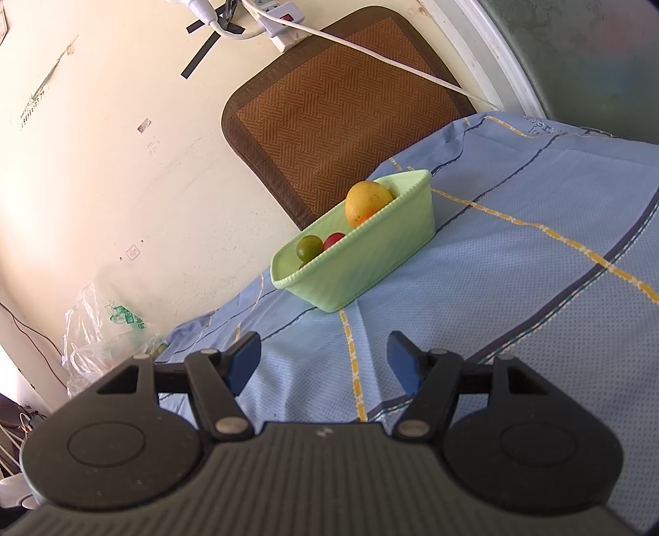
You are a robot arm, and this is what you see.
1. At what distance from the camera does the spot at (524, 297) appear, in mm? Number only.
137
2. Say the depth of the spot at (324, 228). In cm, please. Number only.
39.4
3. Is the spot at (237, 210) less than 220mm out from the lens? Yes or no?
No
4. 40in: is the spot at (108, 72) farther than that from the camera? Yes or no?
No
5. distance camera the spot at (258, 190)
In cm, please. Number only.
51.7
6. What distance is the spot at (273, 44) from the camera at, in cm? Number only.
42.0
